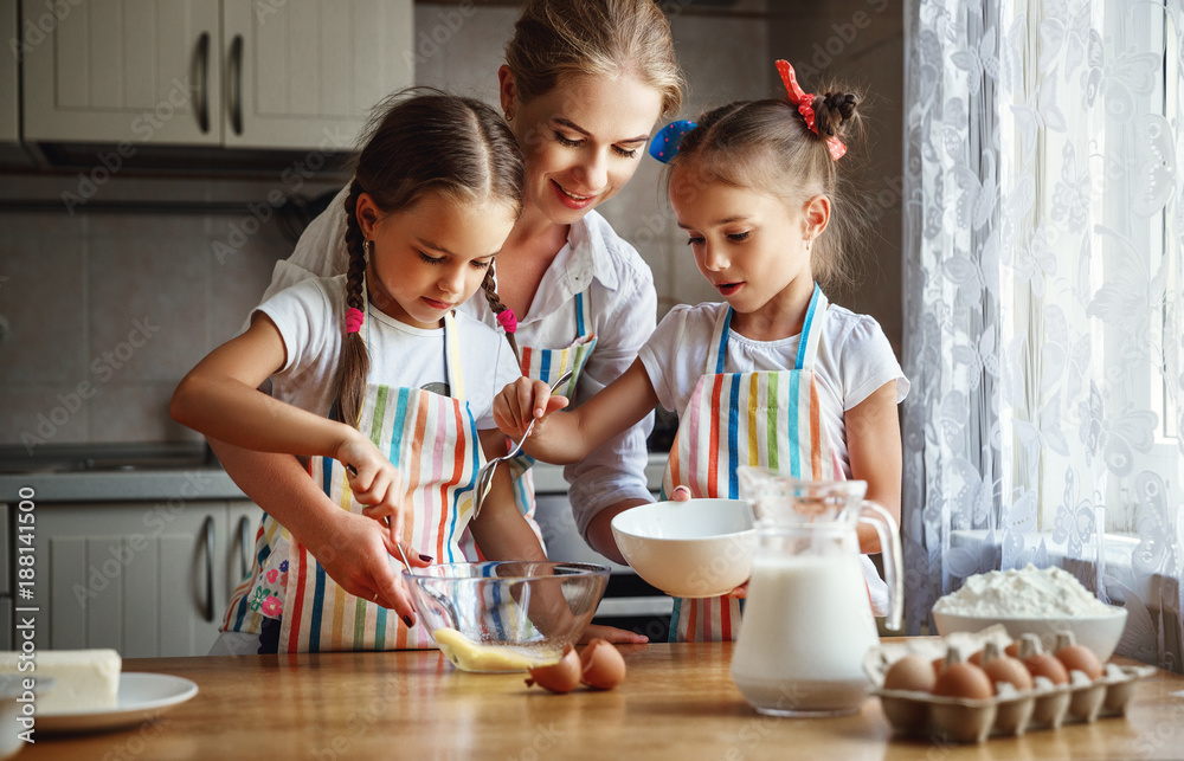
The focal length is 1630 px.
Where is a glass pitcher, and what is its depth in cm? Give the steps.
Pixel: (810, 594)
Opposite edges: (803, 715), (817, 483)
Span in the image = sqrt((817 - 803)**2 + (715 - 483)**2) = 232 px
Real span ~ 22.4 cm
Distance = focal length * real span / span in the image = 1630 * 22.4 / 232 = 157.4 cm
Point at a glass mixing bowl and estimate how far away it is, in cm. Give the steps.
Pixel: (507, 611)
Opposite edges: (419, 613), (599, 601)
Span in the image = sqrt((599 - 419)**2 + (613 - 601)**2) = 180 px
Real span ~ 19.7 cm
Distance = focal length * real span / span in the image = 1630 * 19.7 / 180 = 178.4 cm
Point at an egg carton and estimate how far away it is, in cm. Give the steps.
Pixel: (998, 705)
Opposite edges: (870, 691), (1128, 701)
Span in the image = sqrt((1128 - 870)**2 + (701 - 691)**2) = 258 px
Real span ~ 24.0 cm
Distance = focal length * real span / span in the image = 1630 * 24.0 / 258 = 151.6 cm
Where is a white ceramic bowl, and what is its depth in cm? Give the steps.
Pixel: (1047, 629)
Opposite edges: (933, 619), (1120, 633)
Span in the image = sqrt((1120 - 933)**2 + (633 - 619)**2) = 188 px
Real span ~ 18.9 cm
Distance = focal length * real span / span in the image = 1630 * 18.9 / 188 = 163.9 cm
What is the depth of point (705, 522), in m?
1.933
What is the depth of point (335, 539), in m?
1.979
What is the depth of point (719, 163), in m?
2.189
